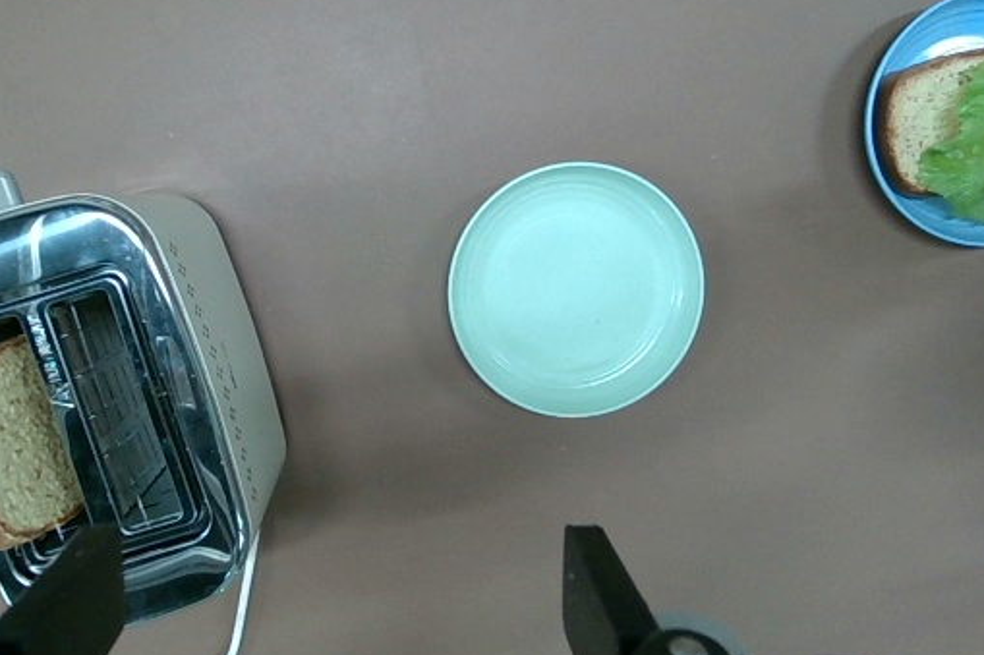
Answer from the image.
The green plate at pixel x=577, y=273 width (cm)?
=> 19.7 cm.
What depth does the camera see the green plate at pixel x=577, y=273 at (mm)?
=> 590 mm.
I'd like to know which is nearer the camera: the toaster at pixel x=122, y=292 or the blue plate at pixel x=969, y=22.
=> The toaster.
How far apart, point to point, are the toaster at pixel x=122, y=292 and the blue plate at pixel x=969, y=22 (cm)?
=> 64.8 cm.
